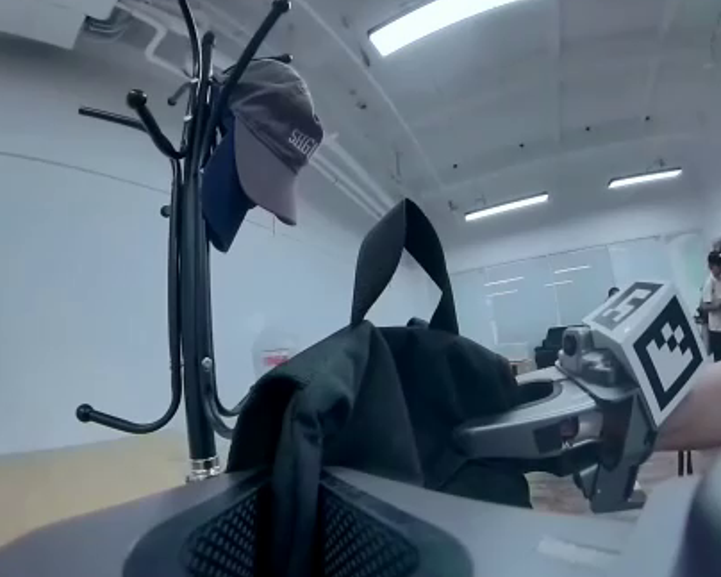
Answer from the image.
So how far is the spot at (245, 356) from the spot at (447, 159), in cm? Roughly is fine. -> 381
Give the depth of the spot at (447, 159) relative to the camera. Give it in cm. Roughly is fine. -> 389
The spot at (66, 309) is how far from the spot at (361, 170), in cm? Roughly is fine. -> 252
